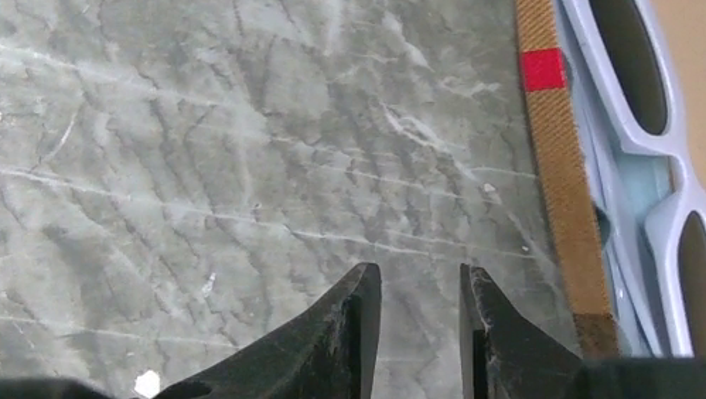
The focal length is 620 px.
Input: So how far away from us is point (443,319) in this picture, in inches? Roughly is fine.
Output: 7 in
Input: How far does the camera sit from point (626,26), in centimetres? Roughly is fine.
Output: 16 cm
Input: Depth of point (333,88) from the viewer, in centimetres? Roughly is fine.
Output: 18 cm
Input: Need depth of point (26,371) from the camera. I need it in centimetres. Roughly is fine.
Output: 16 cm
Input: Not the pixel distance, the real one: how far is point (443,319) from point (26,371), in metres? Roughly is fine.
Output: 0.11 m
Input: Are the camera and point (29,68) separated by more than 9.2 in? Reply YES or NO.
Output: NO
